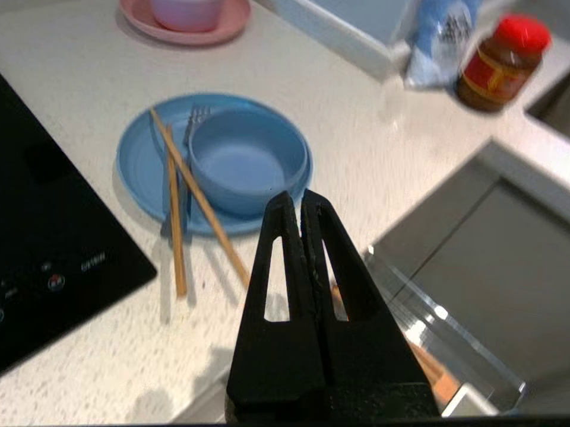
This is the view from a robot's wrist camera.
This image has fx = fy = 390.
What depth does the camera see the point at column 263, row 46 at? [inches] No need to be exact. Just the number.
23
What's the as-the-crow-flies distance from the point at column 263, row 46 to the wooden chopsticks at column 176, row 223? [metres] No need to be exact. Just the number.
0.37
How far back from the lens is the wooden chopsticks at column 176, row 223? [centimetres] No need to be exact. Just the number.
34
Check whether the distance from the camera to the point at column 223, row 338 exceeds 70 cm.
no
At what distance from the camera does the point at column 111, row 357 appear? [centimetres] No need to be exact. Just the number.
29
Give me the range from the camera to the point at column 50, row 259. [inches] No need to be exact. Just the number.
13
